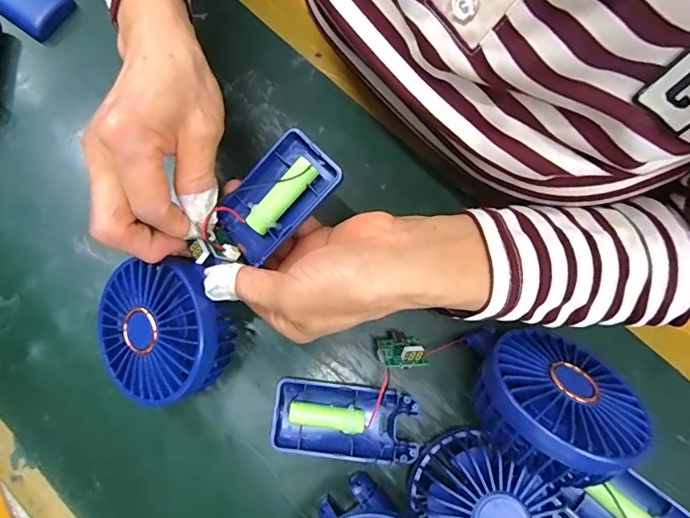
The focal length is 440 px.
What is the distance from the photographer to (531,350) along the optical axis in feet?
0.891

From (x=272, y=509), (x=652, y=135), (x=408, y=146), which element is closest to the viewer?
(x=652, y=135)

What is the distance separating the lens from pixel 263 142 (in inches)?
12.93

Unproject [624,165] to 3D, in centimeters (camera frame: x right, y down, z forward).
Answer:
(12.3, -4.2, 20.5)

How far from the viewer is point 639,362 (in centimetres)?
31.7

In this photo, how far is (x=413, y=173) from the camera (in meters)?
0.335

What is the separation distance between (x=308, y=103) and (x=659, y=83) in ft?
0.738

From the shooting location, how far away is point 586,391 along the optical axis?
0.252 meters

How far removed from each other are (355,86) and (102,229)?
220 millimetres

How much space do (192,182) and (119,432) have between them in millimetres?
179

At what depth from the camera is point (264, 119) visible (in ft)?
1.090

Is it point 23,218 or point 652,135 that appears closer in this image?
point 652,135

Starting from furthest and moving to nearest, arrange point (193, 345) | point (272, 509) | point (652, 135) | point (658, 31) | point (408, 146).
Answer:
point (408, 146) > point (272, 509) > point (193, 345) > point (652, 135) > point (658, 31)

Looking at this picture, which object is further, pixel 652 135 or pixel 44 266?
pixel 44 266

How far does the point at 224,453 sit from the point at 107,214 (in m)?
0.174

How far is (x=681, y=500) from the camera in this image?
11.91 inches

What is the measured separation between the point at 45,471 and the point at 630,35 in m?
0.386

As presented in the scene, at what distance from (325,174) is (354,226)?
3.5 centimetres

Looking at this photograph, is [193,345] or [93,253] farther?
[93,253]

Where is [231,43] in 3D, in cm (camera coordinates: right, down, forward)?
(-9.0, -16.9, 33.9)

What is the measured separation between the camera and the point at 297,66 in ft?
1.128

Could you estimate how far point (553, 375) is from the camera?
0.847 ft

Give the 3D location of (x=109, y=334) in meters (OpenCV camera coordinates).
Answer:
(-0.147, 0.047, 0.263)
